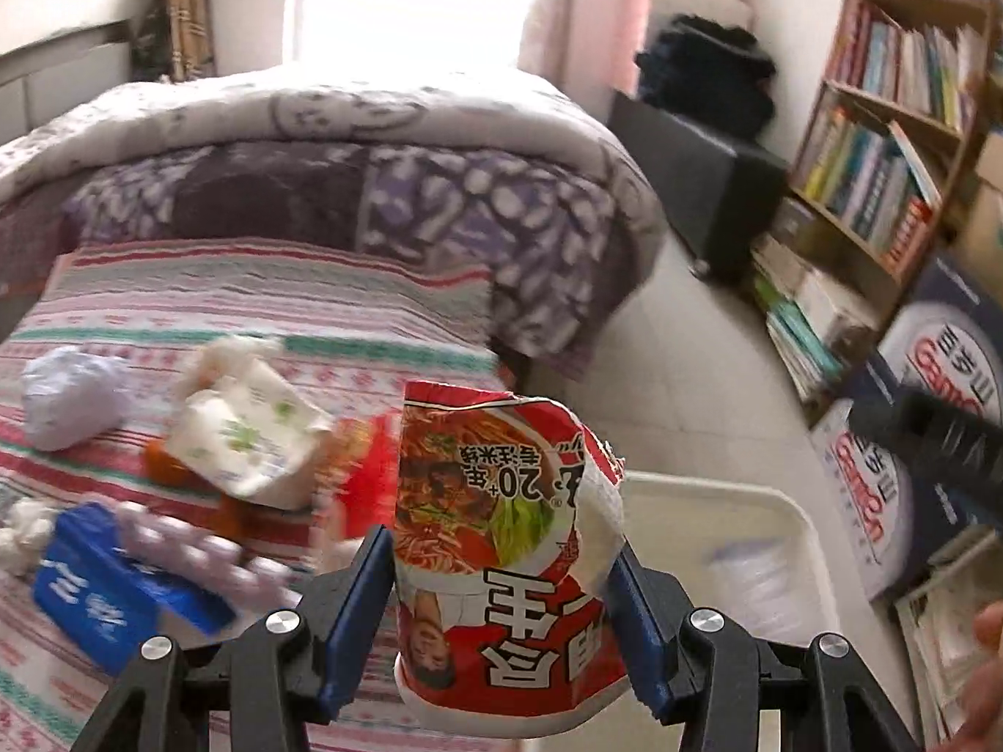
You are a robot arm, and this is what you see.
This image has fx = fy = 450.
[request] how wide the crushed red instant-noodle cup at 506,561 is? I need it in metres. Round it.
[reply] 0.05 m
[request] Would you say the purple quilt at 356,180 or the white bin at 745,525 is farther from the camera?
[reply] the purple quilt
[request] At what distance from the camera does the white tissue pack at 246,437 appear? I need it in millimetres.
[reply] 227 mm
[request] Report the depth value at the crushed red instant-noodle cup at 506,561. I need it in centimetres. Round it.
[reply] 9 cm
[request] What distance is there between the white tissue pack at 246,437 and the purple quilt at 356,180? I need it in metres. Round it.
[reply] 0.34 m
